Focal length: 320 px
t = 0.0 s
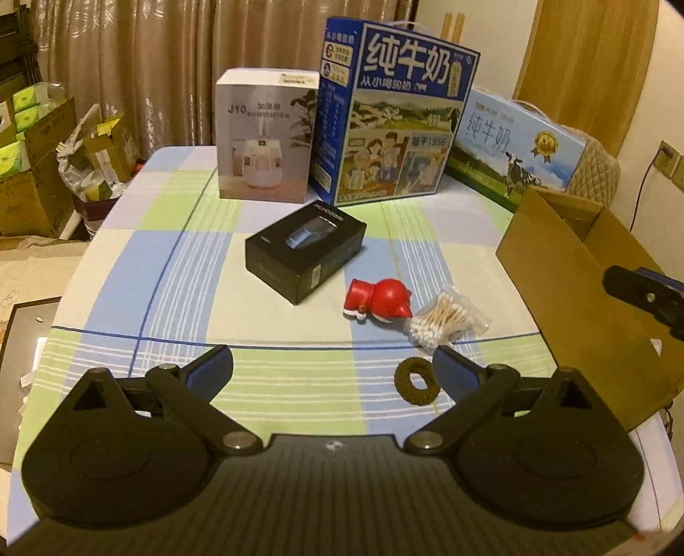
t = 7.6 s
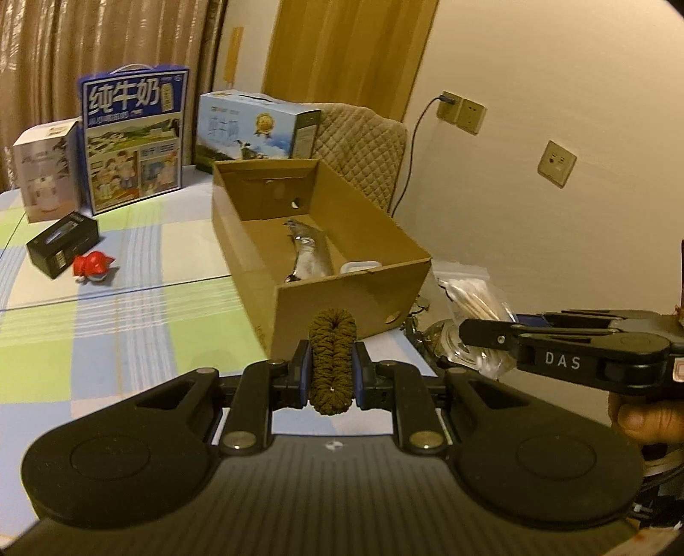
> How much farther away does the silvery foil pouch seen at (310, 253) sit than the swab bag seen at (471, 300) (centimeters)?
27.1 cm
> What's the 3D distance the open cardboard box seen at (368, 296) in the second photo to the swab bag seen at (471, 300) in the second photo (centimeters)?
17.3 cm
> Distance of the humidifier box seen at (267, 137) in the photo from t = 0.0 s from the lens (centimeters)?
40.0 cm
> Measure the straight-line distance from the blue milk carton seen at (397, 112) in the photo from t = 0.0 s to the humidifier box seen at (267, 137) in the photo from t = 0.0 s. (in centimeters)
18.6 cm
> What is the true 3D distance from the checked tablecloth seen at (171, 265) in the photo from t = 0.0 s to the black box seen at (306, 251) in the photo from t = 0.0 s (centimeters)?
16.9 cm
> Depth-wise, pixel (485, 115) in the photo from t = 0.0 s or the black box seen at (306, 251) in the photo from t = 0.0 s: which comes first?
the black box seen at (306, 251) in the photo from t = 0.0 s
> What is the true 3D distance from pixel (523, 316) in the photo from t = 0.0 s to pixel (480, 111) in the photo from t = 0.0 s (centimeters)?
40.6 cm
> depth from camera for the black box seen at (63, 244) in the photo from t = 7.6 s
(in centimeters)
38.1 cm
